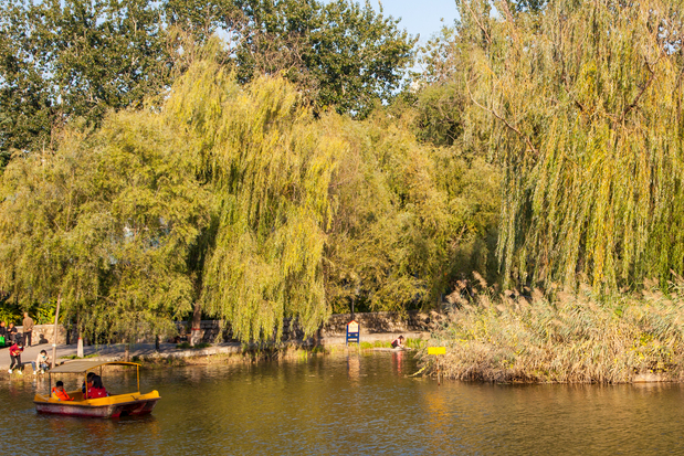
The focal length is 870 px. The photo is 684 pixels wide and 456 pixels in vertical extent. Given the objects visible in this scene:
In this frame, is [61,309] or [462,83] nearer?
[462,83]

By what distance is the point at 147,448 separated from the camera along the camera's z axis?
19.6 metres

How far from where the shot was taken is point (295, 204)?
33597 millimetres

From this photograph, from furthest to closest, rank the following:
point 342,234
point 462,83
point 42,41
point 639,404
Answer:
point 42,41 → point 342,234 → point 462,83 → point 639,404

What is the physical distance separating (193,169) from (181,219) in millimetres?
2505

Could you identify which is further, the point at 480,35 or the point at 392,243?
the point at 392,243

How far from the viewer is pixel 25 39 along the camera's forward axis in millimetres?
57359

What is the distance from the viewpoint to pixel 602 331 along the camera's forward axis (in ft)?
80.7

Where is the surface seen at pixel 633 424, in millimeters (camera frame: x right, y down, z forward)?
(6503, 4394, 19135)

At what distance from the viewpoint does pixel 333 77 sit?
5900cm

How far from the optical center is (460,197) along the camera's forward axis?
41322 mm

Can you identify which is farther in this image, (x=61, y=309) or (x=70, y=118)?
(x=70, y=118)

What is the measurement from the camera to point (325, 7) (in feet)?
197

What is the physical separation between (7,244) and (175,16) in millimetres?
31636

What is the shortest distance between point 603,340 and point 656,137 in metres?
6.37

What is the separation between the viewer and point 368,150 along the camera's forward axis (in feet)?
128

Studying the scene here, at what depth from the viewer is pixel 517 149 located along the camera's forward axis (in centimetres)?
2764

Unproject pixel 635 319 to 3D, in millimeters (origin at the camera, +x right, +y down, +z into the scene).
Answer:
(8490, 2659, 24713)

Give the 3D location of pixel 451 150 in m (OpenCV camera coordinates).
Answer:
(5.34, -3.78, 42.29)

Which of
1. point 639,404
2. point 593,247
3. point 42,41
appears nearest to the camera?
point 639,404

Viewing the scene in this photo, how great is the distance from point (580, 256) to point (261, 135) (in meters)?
13.0

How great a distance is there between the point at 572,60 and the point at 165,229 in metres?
15.1

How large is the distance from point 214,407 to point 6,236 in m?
14.4
